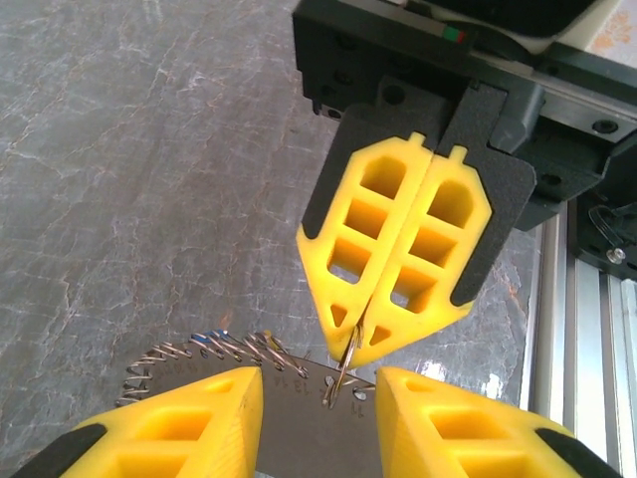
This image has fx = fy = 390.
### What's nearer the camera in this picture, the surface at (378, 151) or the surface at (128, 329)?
The surface at (378, 151) is closer.

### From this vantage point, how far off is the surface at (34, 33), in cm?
The surface at (34, 33) sits about 33.7 centimetres away.

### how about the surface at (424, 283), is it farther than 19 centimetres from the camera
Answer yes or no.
no

